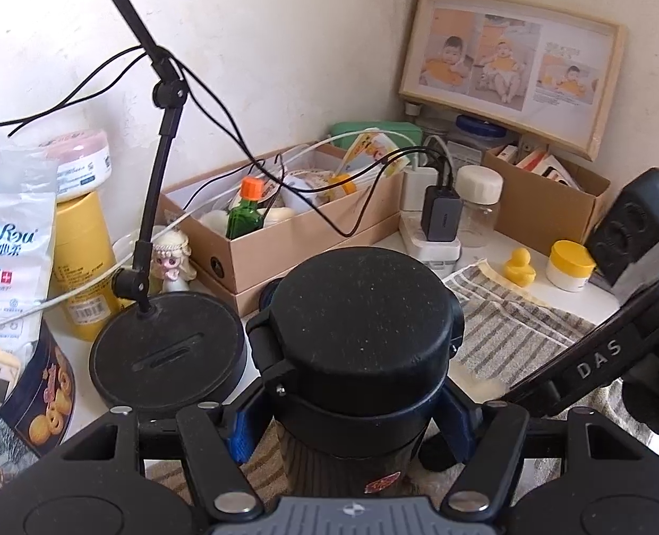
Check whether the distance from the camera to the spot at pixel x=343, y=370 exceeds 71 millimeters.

yes

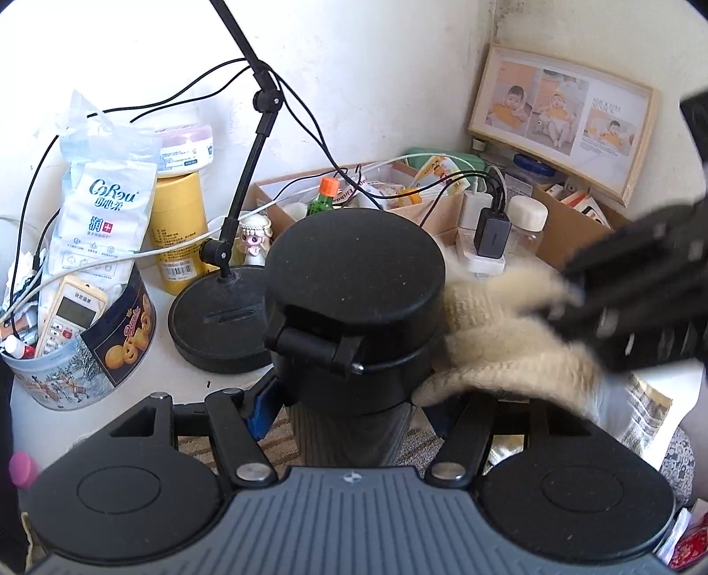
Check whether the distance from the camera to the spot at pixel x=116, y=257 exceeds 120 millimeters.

yes

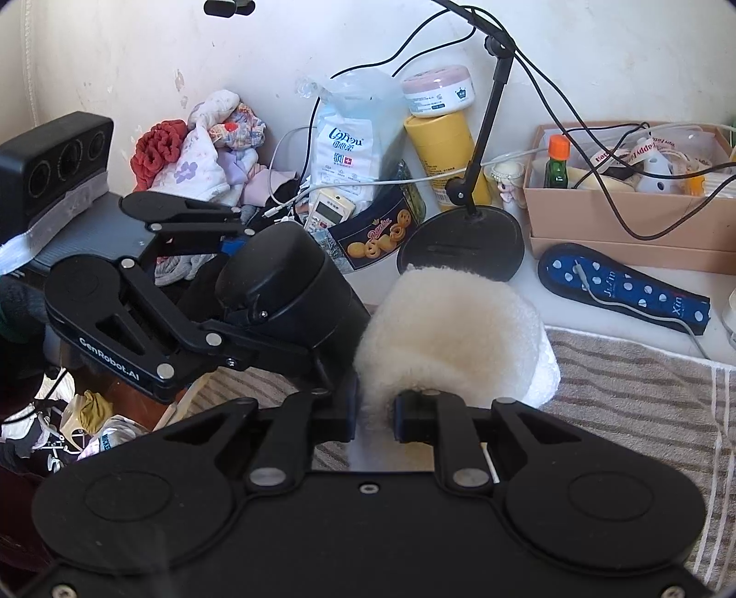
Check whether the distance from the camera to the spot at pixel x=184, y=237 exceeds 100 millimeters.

yes

